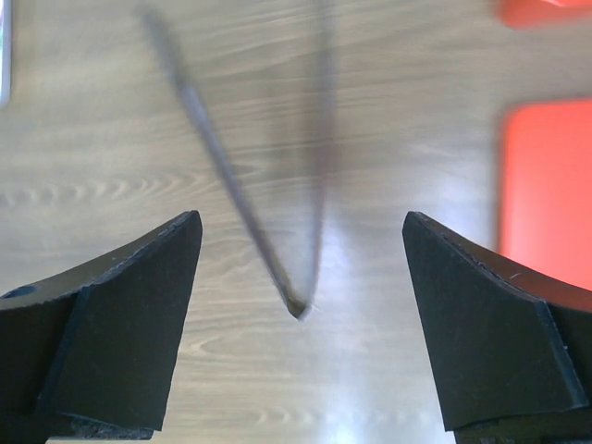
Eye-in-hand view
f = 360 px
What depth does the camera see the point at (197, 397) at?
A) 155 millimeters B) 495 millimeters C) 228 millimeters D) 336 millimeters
D
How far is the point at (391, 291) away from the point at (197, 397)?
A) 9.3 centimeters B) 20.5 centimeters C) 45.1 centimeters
B
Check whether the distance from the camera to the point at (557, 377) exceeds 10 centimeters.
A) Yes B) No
B
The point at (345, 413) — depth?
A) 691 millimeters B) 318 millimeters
B
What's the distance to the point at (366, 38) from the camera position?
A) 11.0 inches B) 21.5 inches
A
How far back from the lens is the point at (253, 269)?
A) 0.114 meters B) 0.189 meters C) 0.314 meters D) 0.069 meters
C
